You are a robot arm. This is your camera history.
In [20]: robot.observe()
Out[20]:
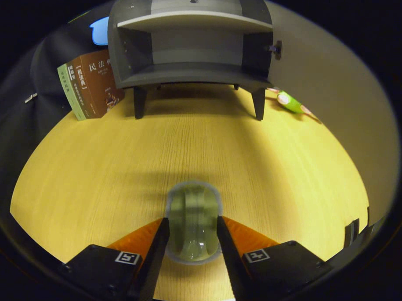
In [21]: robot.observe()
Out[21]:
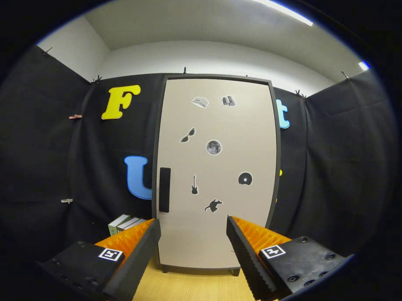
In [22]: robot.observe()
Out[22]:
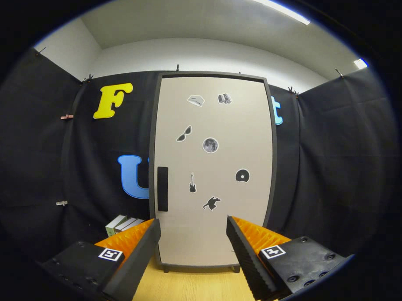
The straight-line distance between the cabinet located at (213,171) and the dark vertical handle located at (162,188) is 0.160m.
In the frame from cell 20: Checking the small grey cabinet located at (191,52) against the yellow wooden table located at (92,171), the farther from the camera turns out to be the small grey cabinet.
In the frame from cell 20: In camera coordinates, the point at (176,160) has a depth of 0.257m.
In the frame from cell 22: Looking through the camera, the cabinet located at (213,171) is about 0.405m away.
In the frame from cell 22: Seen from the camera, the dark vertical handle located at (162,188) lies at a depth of 0.396m.
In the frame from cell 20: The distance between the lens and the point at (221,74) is 0.303m.
